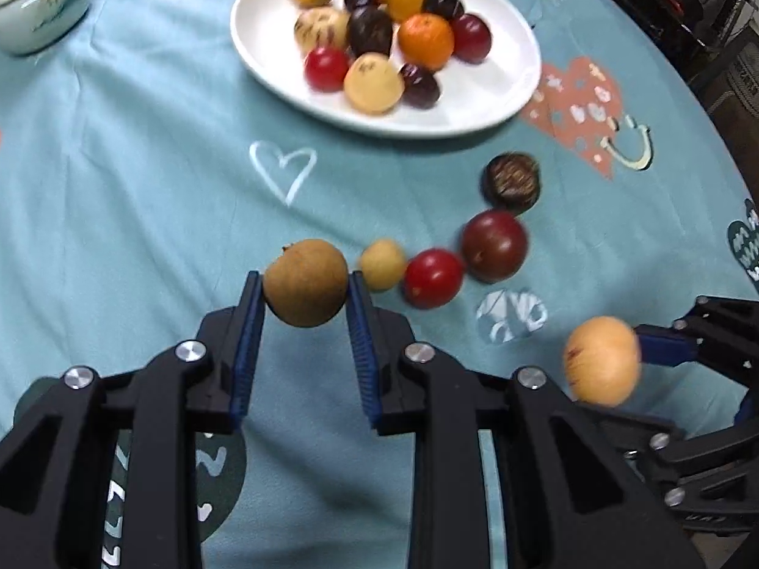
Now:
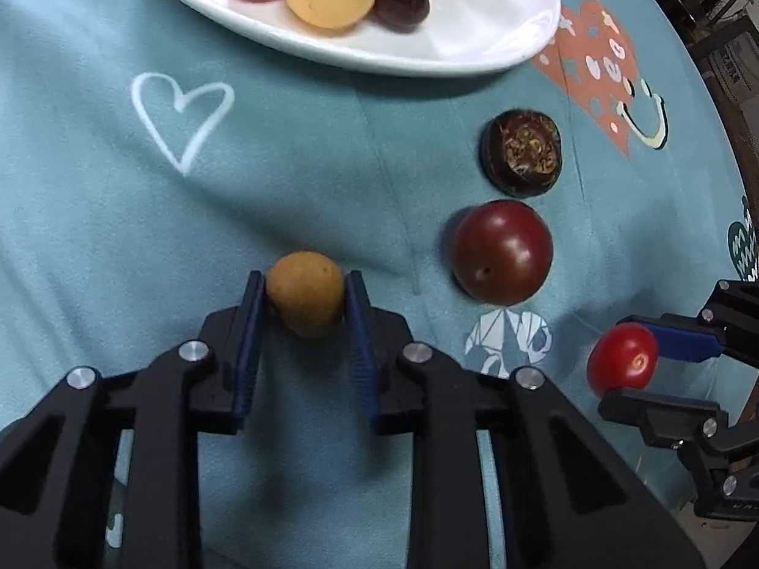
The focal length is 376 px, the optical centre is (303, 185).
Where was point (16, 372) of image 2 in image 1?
[155, 340]
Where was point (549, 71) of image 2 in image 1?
[538, 122]
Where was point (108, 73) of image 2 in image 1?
[230, 141]
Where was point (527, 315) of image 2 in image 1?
[524, 295]
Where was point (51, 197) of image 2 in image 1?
[192, 221]
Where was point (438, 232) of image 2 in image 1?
[451, 238]
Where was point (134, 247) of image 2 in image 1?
[255, 251]
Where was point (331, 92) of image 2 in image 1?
[379, 153]
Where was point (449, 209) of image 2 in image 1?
[459, 224]
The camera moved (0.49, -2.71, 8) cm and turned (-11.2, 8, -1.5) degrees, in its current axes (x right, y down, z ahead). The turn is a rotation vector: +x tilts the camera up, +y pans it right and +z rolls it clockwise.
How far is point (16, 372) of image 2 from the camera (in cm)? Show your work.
Match in image 1: (155, 340)
Lens distortion: too large to triangulate
Estimated depth ≈ 10.1 cm
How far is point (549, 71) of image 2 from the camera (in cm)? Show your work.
Match in image 1: (538, 122)
Lens distortion: too large to triangulate
Estimated depth ≈ 17.8 cm
